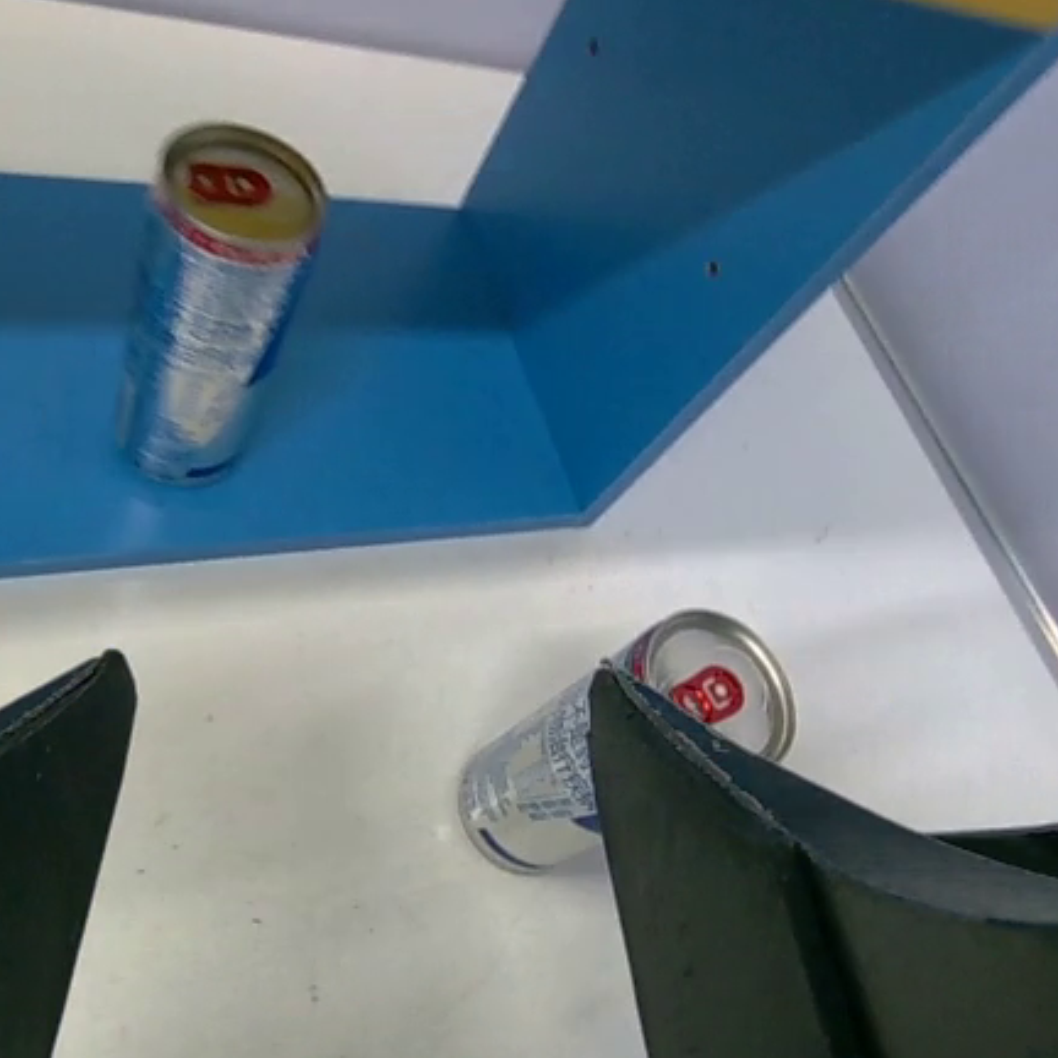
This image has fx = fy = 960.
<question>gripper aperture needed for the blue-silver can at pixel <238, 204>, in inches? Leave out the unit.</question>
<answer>2.0</answer>
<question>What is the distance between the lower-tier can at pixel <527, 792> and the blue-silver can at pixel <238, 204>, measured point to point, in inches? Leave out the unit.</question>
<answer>8.3</answer>
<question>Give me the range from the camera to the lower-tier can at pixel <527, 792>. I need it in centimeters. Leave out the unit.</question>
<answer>32.9</answer>
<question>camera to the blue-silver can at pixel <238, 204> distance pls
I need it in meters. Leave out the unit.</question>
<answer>0.285</answer>
